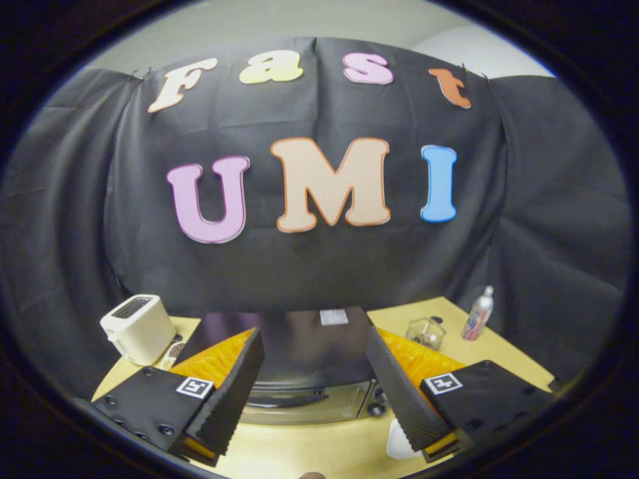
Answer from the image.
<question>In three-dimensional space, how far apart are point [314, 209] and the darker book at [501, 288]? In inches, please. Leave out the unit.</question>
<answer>No darker book visible.</answer>
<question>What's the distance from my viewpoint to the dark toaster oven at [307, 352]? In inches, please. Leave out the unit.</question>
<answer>10.4</answer>
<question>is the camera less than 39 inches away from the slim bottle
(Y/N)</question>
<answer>Y.</answer>
